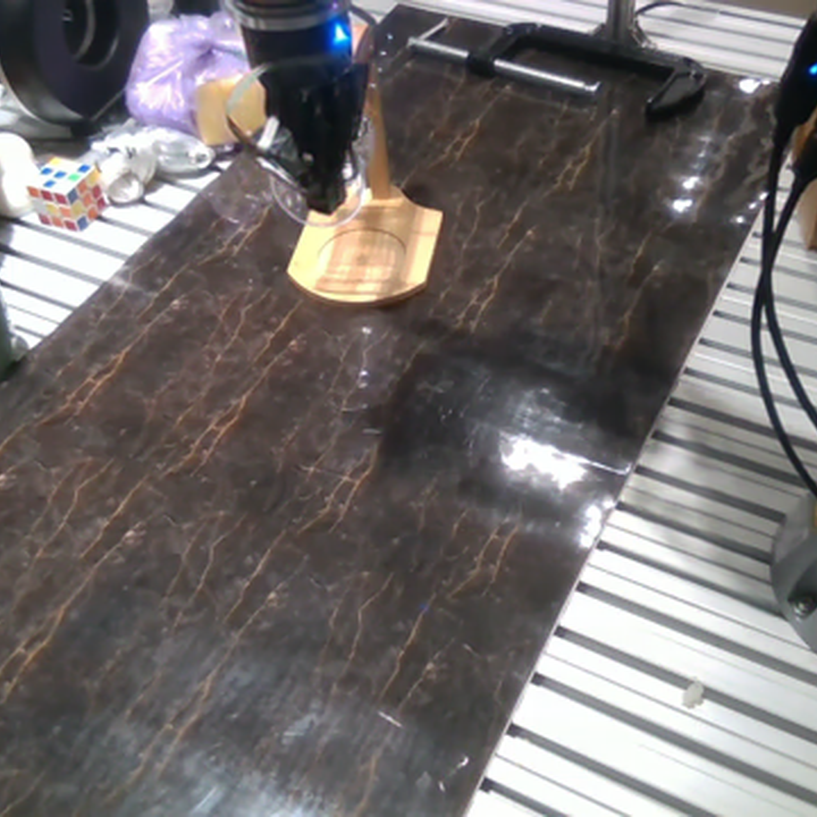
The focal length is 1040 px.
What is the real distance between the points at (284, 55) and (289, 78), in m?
0.017
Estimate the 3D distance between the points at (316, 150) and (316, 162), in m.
0.012
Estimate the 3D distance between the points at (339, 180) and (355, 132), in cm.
3.9
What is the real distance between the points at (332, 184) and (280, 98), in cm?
11.3
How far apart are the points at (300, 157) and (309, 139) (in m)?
0.031
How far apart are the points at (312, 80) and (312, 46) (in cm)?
2.5
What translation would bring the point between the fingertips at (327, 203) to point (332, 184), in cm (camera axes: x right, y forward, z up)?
0.5, -1.0, 1.3
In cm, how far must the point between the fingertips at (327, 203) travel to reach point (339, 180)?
2.5
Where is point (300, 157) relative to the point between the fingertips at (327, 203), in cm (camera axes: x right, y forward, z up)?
-1.5, -4.3, 2.6
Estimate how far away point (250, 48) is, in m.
0.717
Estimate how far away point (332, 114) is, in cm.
77.9
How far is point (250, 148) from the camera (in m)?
0.745
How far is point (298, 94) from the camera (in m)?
0.737
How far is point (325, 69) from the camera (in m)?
0.716
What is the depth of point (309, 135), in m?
0.767
